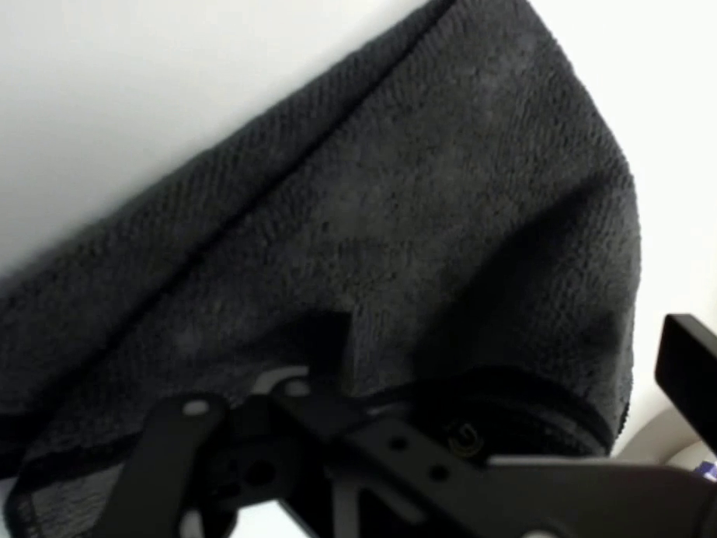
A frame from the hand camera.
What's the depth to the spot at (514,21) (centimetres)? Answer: Estimated at 18 cm.
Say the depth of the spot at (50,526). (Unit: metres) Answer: 0.14 m or so.
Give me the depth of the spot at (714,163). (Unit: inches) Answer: It's about 10 in away.
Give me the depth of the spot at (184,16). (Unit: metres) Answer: Somewhere near 0.15 m.
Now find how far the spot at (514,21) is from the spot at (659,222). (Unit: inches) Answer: I get 5 in.
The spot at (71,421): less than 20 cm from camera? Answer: Yes
